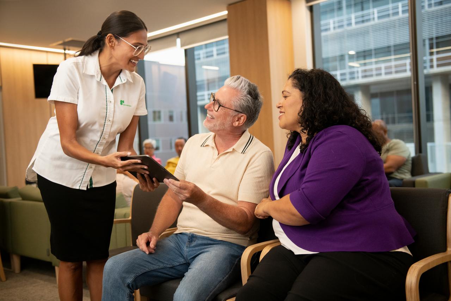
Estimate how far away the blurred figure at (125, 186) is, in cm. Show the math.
Edge pixels: (131, 174), (127, 204)
Physical span ≈ 28.6 cm
Apparent span = sqrt((131 - 127)^2 + (204 - 174)^2) = 30 px
Focal length ≈ 410 px
Depth = focal length * physical span / apparent span = 410 * 28.6 / 30 = 390.9 cm
